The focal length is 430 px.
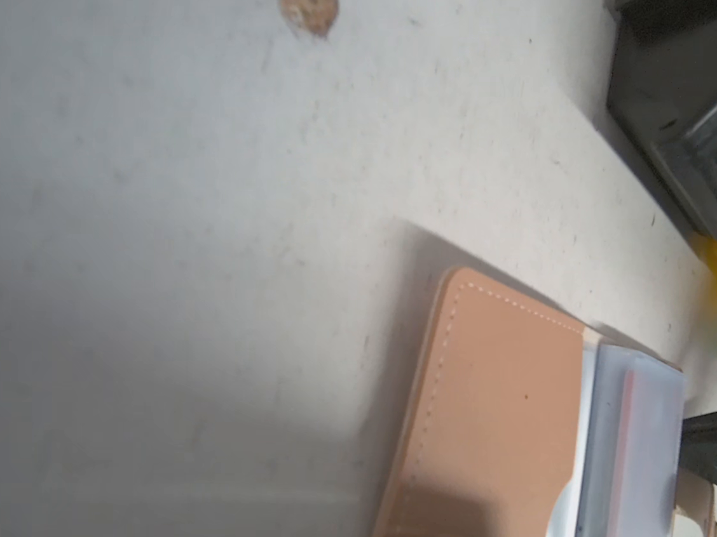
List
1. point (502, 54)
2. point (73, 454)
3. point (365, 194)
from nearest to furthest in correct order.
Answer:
point (73, 454)
point (365, 194)
point (502, 54)

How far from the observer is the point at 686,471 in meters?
0.15

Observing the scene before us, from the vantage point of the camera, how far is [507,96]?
0.11 m

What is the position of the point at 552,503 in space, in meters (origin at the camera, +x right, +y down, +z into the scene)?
(0.052, 0.060, 0.102)

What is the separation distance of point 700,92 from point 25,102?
137 mm

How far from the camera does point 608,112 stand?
13.3 cm

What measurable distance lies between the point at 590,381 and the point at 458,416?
2.38 inches

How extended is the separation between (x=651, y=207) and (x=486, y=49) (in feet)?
0.33

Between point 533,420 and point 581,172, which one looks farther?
point 581,172

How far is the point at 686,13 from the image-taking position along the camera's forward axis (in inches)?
4.49

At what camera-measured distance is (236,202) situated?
0.07 metres

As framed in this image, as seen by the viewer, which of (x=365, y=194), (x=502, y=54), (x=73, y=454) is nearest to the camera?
(x=73, y=454)

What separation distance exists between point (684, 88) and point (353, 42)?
95 millimetres

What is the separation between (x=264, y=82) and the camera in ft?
0.25

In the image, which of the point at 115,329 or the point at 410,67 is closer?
the point at 115,329

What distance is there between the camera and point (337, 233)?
0.262 feet

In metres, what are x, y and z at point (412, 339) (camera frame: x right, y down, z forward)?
(0.011, 0.014, 0.087)

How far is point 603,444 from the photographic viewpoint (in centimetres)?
11.5

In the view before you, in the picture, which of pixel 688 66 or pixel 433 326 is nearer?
pixel 433 326

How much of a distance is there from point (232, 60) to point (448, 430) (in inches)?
2.79

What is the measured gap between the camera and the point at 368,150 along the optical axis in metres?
0.08

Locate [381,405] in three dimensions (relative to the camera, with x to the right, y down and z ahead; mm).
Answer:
(5, 25, 83)
